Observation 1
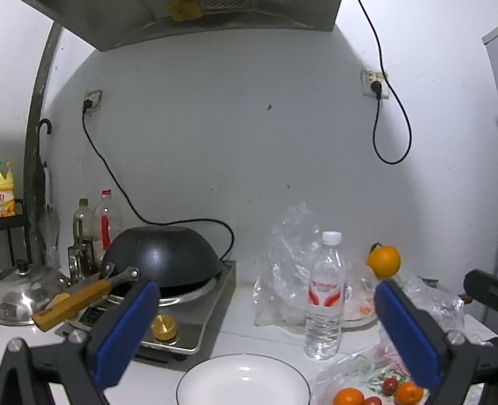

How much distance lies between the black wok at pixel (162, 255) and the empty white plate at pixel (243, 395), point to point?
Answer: My estimate is 12.7 inches.
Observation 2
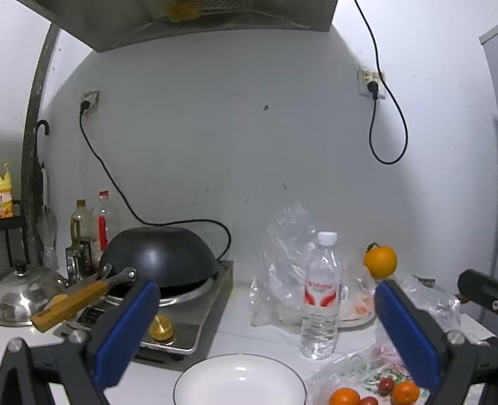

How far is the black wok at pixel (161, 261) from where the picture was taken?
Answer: The black wok at pixel (161, 261) sits about 20.0 inches away.
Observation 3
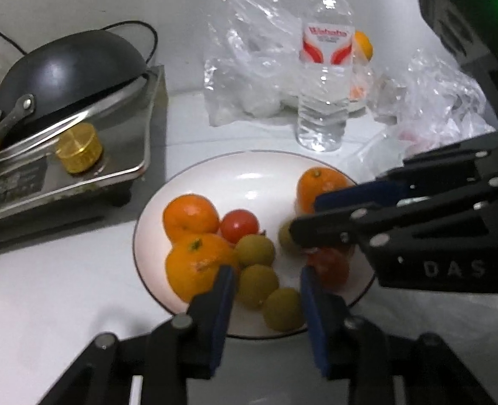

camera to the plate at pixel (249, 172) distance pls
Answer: 9.5 inches from the camera.
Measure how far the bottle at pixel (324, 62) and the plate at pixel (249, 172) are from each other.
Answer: Straight line: 5.7 inches.
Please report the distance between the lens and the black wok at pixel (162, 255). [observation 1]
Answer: It's about 20.2 inches away.
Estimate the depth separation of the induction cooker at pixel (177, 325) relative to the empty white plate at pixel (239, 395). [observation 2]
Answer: The induction cooker at pixel (177, 325) is 3.2 inches farther back.
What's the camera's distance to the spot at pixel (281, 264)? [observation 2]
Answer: Looks like 19.4 inches.
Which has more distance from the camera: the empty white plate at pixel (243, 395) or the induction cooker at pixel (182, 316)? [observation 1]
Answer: Farther: the induction cooker
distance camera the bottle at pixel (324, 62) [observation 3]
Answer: It's about 9.4 inches away.
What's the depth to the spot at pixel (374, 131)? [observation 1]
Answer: Estimated at 27.1 inches.
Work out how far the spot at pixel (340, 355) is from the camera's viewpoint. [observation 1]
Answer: Roughly 15.3 inches from the viewpoint.
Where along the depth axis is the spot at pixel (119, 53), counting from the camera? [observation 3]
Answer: Roughly 12.3 inches.
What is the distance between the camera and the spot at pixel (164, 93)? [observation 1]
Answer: Depth: 30.7 inches.
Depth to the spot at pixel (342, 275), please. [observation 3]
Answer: That's 5.6 inches.
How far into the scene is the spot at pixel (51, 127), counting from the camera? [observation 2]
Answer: That's 33.4 inches.
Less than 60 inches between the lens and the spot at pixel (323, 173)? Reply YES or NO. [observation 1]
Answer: YES.
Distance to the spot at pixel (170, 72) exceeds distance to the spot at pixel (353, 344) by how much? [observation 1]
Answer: by 14.1 inches
